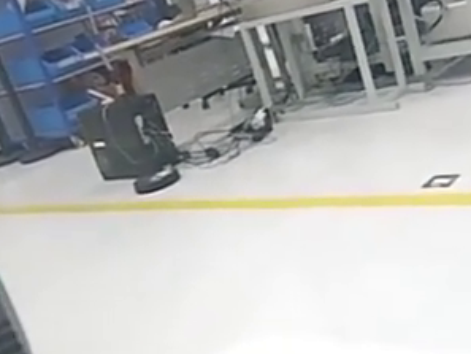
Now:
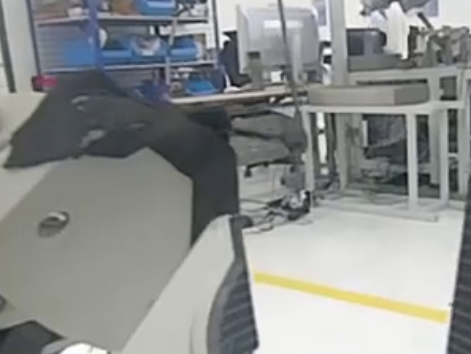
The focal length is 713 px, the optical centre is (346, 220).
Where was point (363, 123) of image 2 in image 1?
[306, 26]
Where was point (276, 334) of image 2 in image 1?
[263, 253]
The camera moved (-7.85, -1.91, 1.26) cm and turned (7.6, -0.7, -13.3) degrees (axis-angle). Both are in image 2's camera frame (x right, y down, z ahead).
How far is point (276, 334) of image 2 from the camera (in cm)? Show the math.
In image 1: (263, 253)
Lens distortion: small
Without the rotation = (263, 253) rotated by (-7.6, 0.7, 13.3) degrees = (254, 329)
Disparity in x = 254 - 276 = -22 px
Pixels from centre = 254 - 346 = -92 px
Depth = (focal length * move right - pixels from centre * move ahead) / disparity = (713 * (-7.85) - (-92) * 1.26) / (-22) = (-5597.05 - (-115.92)) / (-22) = -5481.13 / (-22) = 249.1 cm
